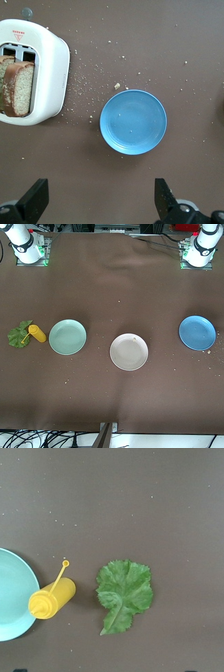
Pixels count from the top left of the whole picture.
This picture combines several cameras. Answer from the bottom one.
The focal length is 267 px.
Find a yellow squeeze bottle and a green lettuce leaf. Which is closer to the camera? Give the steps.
Yellow squeeze bottle: at (52, 598), depth ≈ 41.8 cm
Green lettuce leaf: at (124, 593), depth ≈ 54.8 cm
Depths: 41.8 < 54.8
Answer: yellow squeeze bottle
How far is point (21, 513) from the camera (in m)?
0.538
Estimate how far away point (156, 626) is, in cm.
57.0
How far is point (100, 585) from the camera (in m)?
0.551
